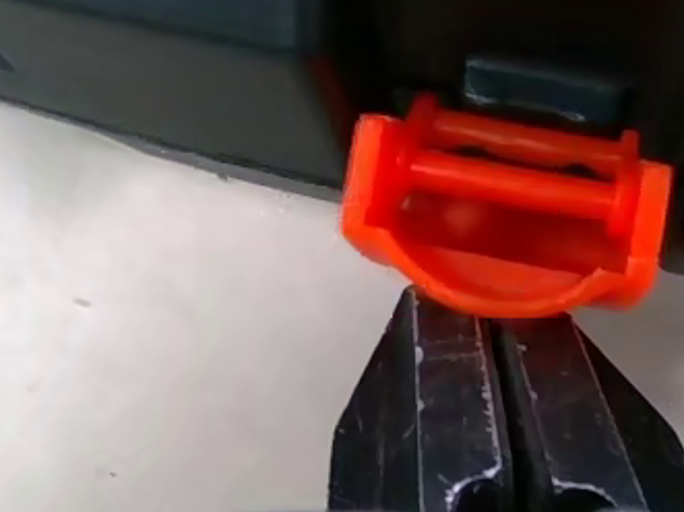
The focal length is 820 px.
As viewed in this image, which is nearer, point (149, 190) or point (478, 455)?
point (478, 455)

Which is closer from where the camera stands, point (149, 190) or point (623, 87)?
point (623, 87)

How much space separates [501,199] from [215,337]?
6.1cm

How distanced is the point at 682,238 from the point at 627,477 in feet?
0.096

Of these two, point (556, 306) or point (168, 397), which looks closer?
point (556, 306)

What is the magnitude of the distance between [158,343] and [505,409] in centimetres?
6.6

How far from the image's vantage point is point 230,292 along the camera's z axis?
123mm

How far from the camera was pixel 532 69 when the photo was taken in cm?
6.9

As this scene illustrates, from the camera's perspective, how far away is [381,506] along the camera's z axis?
0.061m

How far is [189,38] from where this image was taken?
0.066 metres

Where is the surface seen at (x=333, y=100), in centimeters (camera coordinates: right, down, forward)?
(-0.1, -1.3, 6.9)

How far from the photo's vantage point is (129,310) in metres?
0.125

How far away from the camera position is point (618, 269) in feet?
0.231

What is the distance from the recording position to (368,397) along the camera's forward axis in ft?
0.237

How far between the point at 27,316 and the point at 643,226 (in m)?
0.096

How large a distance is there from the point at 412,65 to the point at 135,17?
24 mm

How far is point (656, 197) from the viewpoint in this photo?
2.67 inches

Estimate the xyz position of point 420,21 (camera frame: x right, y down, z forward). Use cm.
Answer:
(0.7, -2.0, 6.8)

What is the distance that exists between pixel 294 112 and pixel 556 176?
0.079 feet

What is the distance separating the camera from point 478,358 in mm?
73

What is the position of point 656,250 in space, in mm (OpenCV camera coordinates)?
(27, 0, 68)
